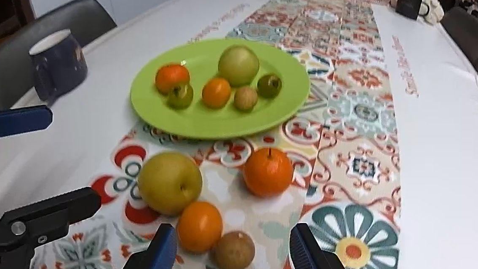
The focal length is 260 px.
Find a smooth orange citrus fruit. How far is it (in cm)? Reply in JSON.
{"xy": [200, 223], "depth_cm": 17.3}
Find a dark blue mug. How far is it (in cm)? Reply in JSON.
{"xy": [60, 65], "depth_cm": 30.8}
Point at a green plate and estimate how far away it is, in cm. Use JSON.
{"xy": [198, 121], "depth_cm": 26.3}
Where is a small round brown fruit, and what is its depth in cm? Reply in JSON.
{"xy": [233, 254], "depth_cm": 16.4}
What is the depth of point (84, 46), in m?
0.50
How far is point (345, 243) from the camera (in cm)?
18.5
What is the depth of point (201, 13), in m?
0.54
